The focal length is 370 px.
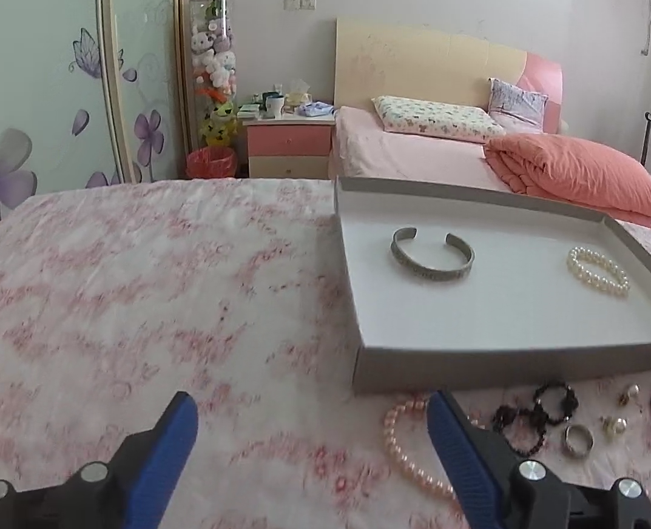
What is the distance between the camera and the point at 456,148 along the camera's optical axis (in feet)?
5.194

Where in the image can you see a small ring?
[579,441]

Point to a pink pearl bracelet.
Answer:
[406, 454]

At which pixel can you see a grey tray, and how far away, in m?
(528, 360), 0.169 m

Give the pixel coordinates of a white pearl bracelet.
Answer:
(597, 270)

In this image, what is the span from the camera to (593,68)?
1.865 metres

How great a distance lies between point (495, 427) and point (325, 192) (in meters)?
0.285

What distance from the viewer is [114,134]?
4.118 feet

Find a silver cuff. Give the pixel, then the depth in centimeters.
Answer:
(431, 253), 29.4 centimeters

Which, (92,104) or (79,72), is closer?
(79,72)

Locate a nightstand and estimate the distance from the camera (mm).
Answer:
(288, 147), 1877 mm

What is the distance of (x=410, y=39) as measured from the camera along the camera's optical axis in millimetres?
1816

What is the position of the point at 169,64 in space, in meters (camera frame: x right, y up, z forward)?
(-0.828, 1.115, 1.700)

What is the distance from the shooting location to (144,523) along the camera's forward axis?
0.191 feet

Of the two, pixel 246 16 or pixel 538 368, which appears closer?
pixel 538 368

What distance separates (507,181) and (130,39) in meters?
1.648

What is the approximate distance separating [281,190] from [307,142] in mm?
1582

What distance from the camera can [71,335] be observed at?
7.87 inches

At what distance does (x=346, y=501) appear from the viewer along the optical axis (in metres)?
0.135

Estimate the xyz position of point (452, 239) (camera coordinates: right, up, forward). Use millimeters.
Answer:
(107, 23, 303)

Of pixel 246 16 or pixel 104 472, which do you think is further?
pixel 246 16

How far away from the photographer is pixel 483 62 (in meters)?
1.869

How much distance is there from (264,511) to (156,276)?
0.187 m
